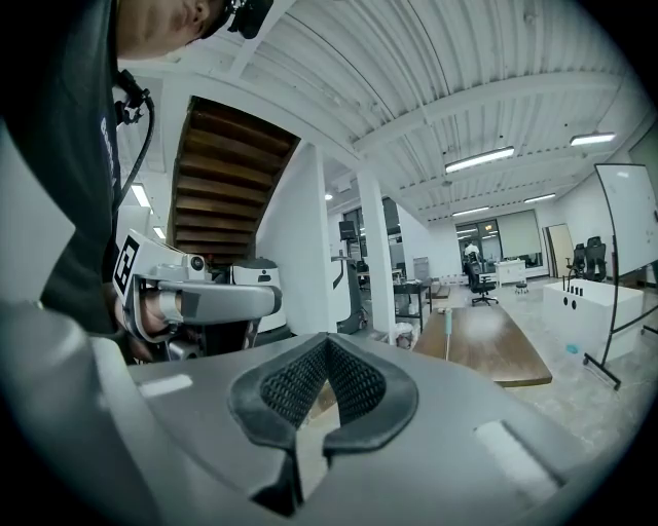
Let me know whether the point at (437, 163) is farther from the camera than 0.91 metres.
yes
Let me know whether the point at (408, 192) is farther from the camera than 1 metre.
yes
Let me know whether the point at (438, 182) is farther from the camera than 1.7 metres.
yes
